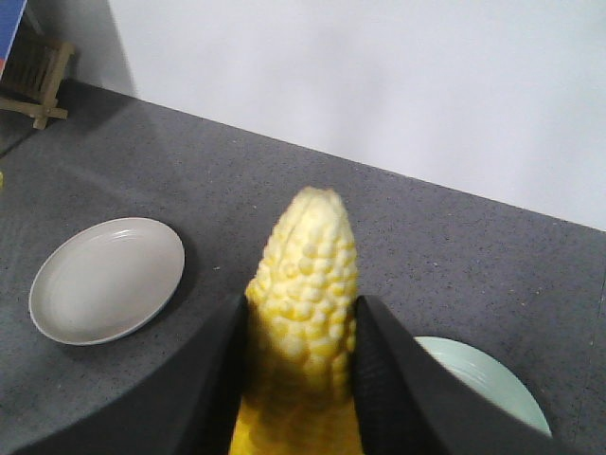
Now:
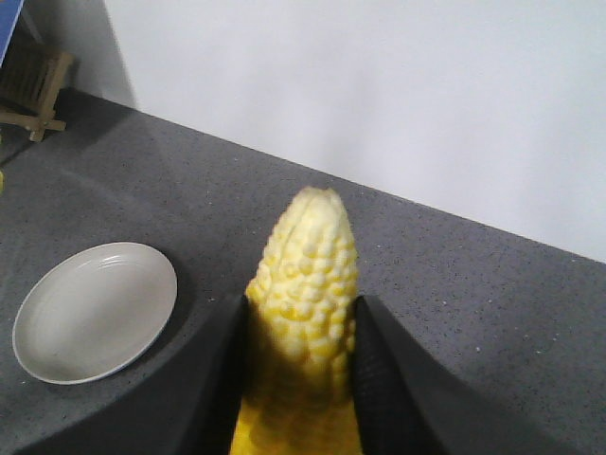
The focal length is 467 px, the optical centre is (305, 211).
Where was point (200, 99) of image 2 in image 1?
[199, 84]
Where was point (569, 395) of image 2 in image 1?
[552, 340]
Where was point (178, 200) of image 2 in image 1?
[181, 180]
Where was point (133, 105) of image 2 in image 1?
[134, 94]
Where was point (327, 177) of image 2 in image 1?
[323, 156]
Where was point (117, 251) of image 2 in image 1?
[126, 226]
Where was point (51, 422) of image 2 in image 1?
[69, 381]
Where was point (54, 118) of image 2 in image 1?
[56, 106]
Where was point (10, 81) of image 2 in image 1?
[12, 72]
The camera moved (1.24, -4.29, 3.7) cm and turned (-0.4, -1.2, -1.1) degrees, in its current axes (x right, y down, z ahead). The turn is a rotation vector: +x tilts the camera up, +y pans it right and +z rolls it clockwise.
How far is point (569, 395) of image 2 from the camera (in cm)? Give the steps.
In image 1: (552, 340)
Lens distortion: small
Corrected for the turn = (552, 340) rotated by (0.4, 1.2, 1.1) degrees = (562, 343)
Disparity in y = 343 - 395 = -52 px
Pixels from centre = 343 - 211 = 132 px
Depth = (focal length * move down - pixels from centre * move ahead) / disparity = (467 * (-4.29) - 132 * 3.7) / (-52) = (-2003.43 - 488.4) / (-52) = -2491.83 / (-52) = 47.9 cm
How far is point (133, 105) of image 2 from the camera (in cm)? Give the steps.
In image 1: (134, 94)
Lens distortion: small
Corrected for the turn = (134, 94) rotated by (0.4, 1.2, 1.1) degrees = (147, 88)
Disparity in y = 88 - 105 = -17 px
Pixels from centre = 88 - 211 = -123 px
Depth = (focal length * move down - pixels from centre * move ahead) / disparity = (467 * (-4.29) - (-123) * 3.7) / (-17) = (-2003.43 - (-455.1)) / (-17) = -1548.33 / (-17) = 91.1 cm
